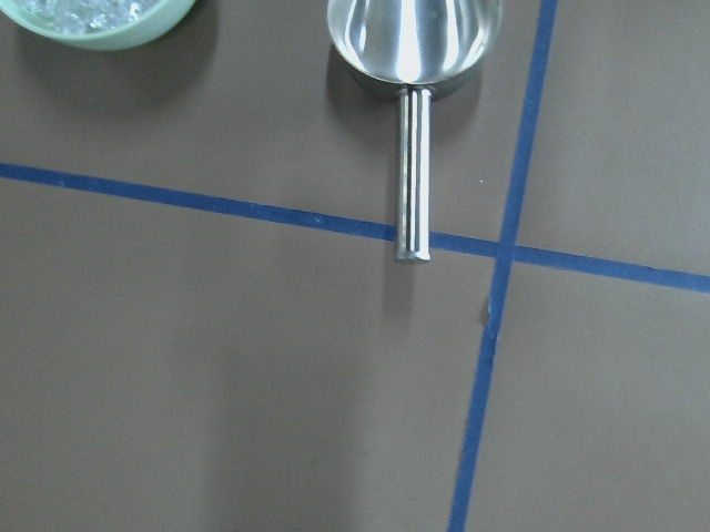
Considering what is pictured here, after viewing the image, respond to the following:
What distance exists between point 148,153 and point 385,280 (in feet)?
0.568

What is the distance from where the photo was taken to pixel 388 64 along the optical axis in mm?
291

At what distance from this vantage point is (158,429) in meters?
0.323

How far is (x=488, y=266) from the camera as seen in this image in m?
0.316

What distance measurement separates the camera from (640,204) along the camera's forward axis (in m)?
0.313

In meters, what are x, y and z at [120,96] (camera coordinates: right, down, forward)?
(-0.153, -0.109, 0.333)

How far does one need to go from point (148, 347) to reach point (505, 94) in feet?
0.903

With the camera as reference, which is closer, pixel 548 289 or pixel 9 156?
pixel 548 289

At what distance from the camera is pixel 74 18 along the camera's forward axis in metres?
0.307

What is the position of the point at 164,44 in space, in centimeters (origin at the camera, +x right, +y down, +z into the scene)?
(-12.4, -14.3, 33.2)

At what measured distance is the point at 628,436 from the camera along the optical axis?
1.011 feet

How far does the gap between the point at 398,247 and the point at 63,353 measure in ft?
0.749

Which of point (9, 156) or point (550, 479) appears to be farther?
point (9, 156)

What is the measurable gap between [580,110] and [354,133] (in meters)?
0.141

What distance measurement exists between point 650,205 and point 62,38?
1.162 feet

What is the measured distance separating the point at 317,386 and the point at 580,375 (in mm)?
160

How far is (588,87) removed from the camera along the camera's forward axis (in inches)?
12.49

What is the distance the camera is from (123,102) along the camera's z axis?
1.091 ft

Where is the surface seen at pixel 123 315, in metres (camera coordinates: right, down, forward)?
(-0.148, 0.033, 0.327)

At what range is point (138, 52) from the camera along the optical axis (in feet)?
1.094
